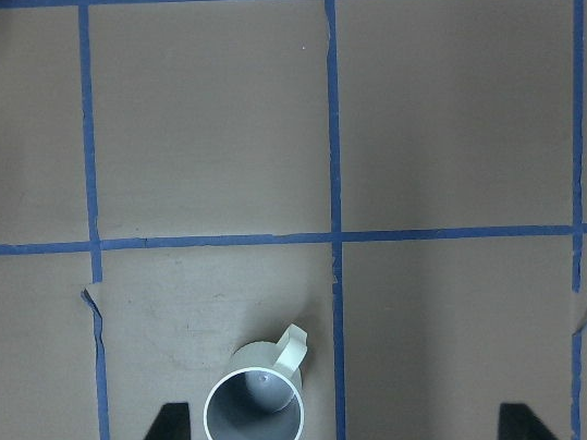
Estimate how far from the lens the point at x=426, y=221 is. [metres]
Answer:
Roughly 0.502 m from the viewpoint.
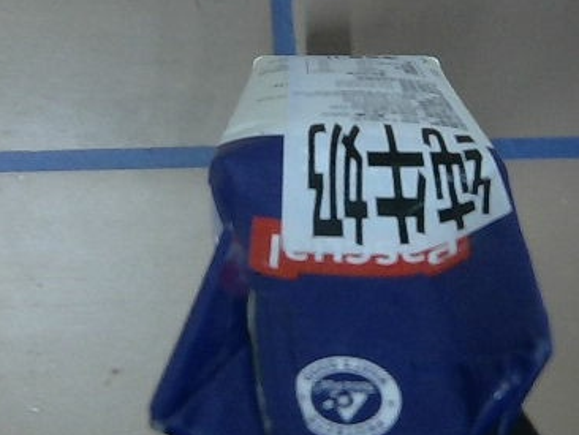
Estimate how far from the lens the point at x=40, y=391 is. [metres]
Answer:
Roughly 0.384 m from the viewpoint.
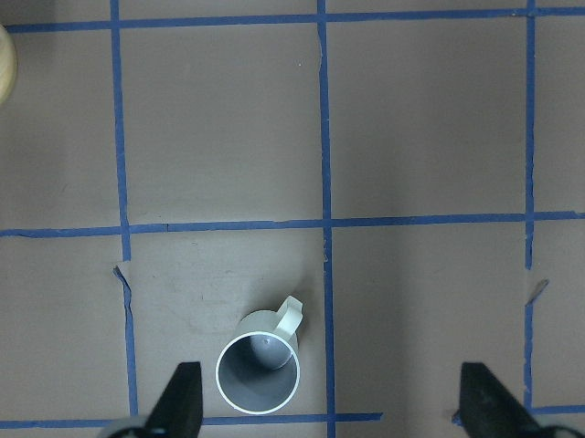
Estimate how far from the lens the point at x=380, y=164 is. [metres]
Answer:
Roughly 0.500 m from the viewpoint.
